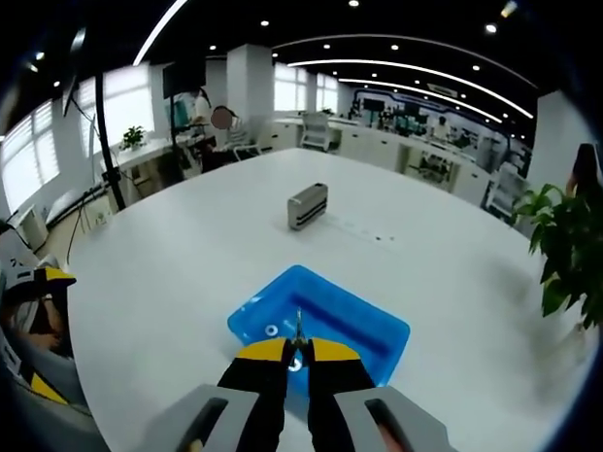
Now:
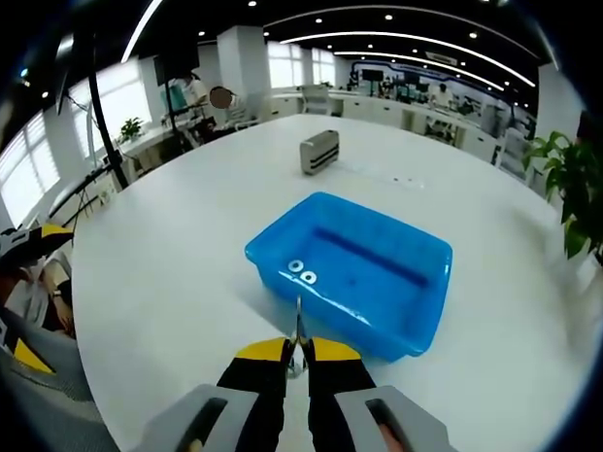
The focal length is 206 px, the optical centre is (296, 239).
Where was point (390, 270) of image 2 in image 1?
[355, 339]
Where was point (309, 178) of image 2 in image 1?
[294, 233]
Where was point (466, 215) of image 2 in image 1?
[443, 277]
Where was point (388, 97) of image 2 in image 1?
[387, 128]
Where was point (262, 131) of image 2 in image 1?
[257, 167]
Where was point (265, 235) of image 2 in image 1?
[245, 308]
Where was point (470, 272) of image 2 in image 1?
[433, 339]
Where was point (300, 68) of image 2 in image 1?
[304, 92]
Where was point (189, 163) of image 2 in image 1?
[183, 195]
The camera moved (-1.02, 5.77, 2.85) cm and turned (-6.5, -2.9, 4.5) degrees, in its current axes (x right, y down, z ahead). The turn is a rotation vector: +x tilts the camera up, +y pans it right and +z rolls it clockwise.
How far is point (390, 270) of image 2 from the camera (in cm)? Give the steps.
Match in image 1: (355, 339)
Lens distortion: too large to triangulate
Depth ~ 20.7 cm
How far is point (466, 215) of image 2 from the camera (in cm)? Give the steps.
Match in image 1: (443, 277)
Lens distortion: too large to triangulate
Depth ~ 27.8 cm
